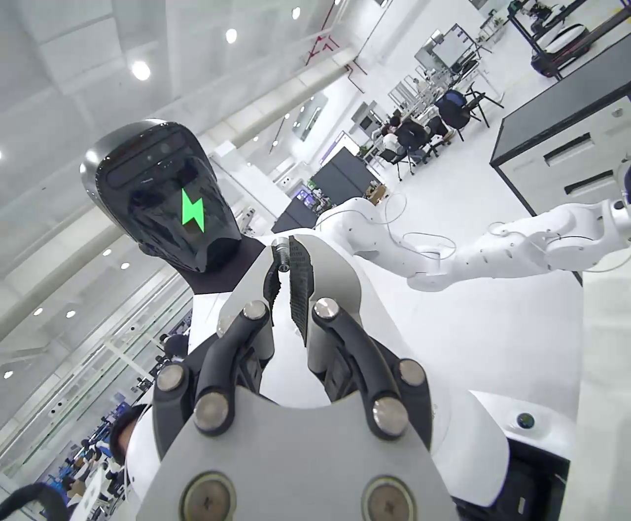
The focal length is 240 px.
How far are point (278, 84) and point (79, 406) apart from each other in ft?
26.666

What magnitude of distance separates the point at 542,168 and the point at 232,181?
4568mm

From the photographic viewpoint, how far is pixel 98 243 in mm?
3615

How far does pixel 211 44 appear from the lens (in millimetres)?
3393

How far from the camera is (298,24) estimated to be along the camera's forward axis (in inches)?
172.65

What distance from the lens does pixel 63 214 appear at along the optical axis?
3412 mm

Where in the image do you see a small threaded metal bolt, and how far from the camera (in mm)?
(282, 251), 127 mm

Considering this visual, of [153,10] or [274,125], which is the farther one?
[274,125]

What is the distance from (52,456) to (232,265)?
6.928 metres

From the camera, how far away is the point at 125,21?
239.7 cm

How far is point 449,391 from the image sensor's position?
0.424 m

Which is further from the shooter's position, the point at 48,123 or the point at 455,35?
the point at 455,35

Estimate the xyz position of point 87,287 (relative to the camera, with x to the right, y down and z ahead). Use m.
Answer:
(-4.219, 0.636, 4.503)

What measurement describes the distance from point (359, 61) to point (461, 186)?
5.110 meters

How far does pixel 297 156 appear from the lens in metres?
6.183

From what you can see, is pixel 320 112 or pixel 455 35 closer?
pixel 455 35

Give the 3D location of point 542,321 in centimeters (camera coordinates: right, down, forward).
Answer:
(114.4, 31.5, 104.0)

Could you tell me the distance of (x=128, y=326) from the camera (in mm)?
5178
